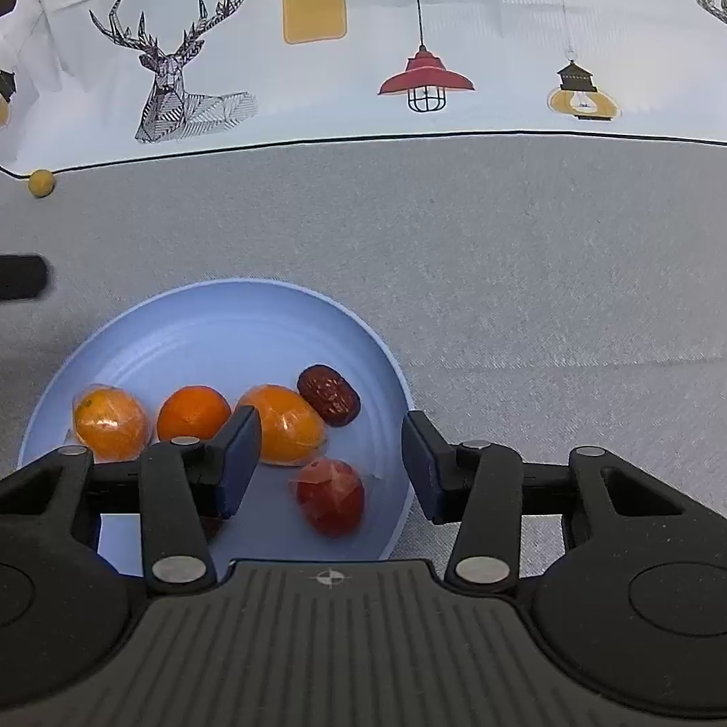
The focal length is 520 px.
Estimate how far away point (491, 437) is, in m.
0.223
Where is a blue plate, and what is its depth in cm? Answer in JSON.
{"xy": [231, 336], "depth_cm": 27.4}
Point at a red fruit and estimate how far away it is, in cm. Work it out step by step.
Location: (327, 486)
Edges: (302, 513), (360, 480)
Span in the image = sqrt((360 - 302)^2 + (513 - 480)^2) = 67 px
Physical span: about 2.7 cm
Distance from the camera = focal length * physical span / span in the image = 520 * 2.7 / 67 = 21.0 cm
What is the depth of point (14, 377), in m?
0.288
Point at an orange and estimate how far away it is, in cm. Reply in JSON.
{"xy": [193, 411], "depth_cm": 21.7}
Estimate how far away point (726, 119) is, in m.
0.342
